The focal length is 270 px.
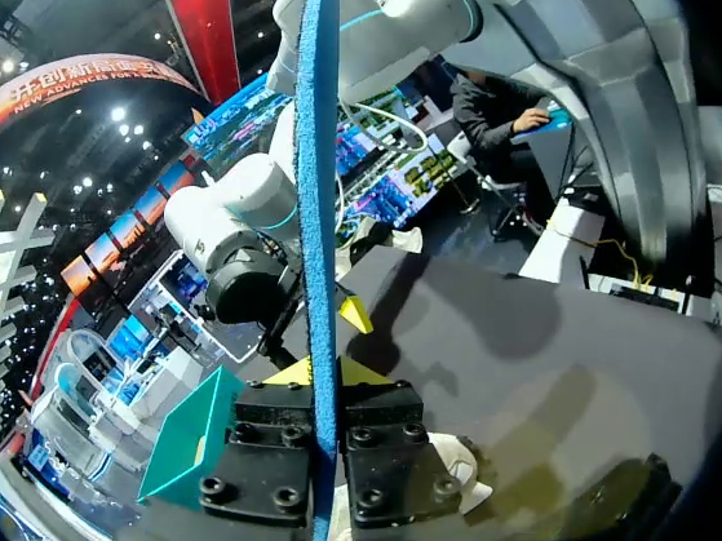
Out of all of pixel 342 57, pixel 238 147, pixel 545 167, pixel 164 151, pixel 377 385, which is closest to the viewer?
pixel 377 385

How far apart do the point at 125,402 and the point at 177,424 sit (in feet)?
15.817

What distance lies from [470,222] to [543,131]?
4.810 feet

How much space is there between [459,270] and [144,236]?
21.211 ft

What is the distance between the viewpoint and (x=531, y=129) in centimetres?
82.9

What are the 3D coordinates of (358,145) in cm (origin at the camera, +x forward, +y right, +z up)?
(238.7, -1.1, 117.5)

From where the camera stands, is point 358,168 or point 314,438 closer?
point 314,438

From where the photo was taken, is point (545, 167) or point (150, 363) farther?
point (150, 363)

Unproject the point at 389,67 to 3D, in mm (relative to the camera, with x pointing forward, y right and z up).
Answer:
(253, 38, 233)

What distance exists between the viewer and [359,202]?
8.103 feet

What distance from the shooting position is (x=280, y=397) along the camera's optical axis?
79 millimetres

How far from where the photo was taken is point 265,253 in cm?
32.8

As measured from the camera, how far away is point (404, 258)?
785 millimetres

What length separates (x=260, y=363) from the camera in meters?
0.869

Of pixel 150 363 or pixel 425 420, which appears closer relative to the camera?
pixel 425 420

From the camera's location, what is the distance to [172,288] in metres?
4.778

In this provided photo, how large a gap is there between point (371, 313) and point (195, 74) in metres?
5.279

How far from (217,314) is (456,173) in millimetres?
2922

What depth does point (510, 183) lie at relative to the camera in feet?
4.327

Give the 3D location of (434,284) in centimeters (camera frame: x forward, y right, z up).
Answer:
(59.0, 16.3, -3.2)

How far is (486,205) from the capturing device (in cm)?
216.6

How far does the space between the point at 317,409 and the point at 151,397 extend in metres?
5.254

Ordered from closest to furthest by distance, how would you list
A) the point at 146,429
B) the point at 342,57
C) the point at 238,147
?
the point at 342,57
the point at 238,147
the point at 146,429
